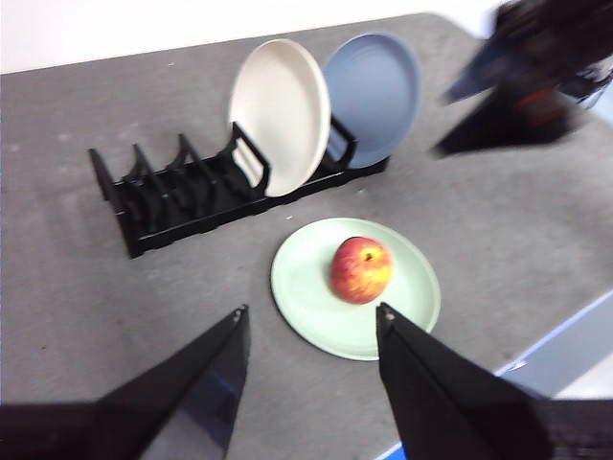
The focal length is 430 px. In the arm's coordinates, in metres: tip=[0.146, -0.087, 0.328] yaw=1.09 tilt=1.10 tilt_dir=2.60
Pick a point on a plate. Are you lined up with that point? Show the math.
Plate: pixel (306, 307)
Going straight down, the gripper lands: below the picture
Offset right in the picture ~ 0.031 m
Offset up in the picture ~ 0.207 m
Picture right, in the arm's axes = (cos(yaw), sin(yaw)) = (cos(1.09), sin(1.09)) = (0.462, 0.887)
Picture up, in the arm's axes = (-sin(yaw), cos(yaw)) = (-0.887, 0.462)
Move = offset right * picture right + offset up * picture up = 0.031 * (0.462, 0.887) + 0.207 * (-0.887, 0.462) = (-0.169, 0.123) m
Goal = tip + move = (0.146, -0.087) + (-0.169, 0.123) = (-0.023, 0.036) m
Length of the move = sqrt((-0.169)**2 + 0.123**2) = 0.209 m
Lined up (within 0.02 m)? 0.209 >= 0.02, so no
